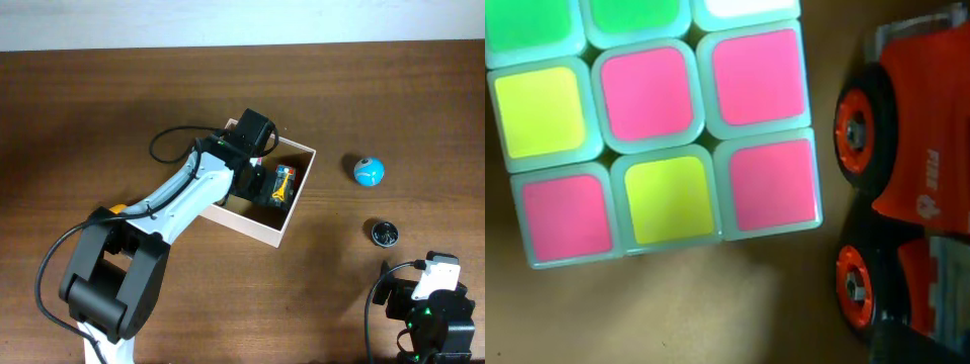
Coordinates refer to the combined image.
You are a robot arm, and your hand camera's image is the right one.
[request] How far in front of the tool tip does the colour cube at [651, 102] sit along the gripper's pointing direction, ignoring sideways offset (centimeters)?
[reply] The colour cube at [651, 102] is 1.1 cm ahead.
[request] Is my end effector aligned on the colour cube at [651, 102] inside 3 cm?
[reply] No.
